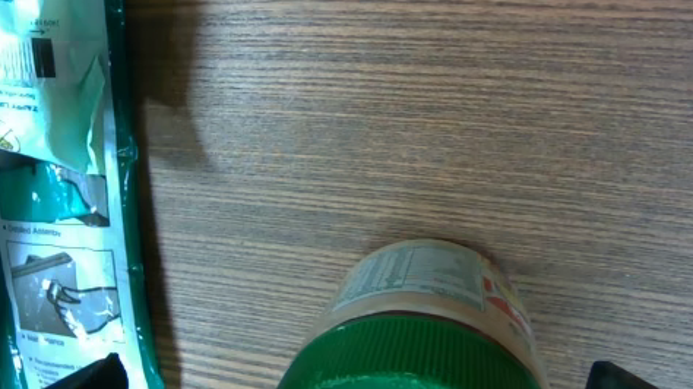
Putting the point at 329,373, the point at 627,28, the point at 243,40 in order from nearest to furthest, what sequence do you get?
the point at 329,373, the point at 627,28, the point at 243,40

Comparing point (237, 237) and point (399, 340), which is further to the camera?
point (237, 237)

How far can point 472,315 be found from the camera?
104mm

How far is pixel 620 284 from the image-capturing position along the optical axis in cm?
14.9

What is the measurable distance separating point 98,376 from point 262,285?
0.10m

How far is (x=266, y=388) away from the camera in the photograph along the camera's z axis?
0.622 ft

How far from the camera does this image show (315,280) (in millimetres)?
174

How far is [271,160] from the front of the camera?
0.552 ft

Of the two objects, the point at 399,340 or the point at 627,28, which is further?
the point at 627,28

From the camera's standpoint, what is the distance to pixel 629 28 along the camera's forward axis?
0.439 ft

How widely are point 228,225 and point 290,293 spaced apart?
0.03 meters

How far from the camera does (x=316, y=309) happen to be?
17.7 cm

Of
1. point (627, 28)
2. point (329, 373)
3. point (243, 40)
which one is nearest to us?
point (329, 373)

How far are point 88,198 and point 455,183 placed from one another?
0.434ft

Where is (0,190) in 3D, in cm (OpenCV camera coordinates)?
(-13.3, -0.1, 18.4)

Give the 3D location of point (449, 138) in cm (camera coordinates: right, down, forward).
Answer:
(3.3, -1.8, 15.2)

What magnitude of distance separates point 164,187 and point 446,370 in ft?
0.44

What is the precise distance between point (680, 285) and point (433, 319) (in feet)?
0.32

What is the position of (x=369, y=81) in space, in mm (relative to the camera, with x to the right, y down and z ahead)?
(7, -37, 154)

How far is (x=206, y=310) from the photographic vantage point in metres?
0.19

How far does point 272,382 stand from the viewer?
0.19 m

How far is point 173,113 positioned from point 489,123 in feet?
0.36
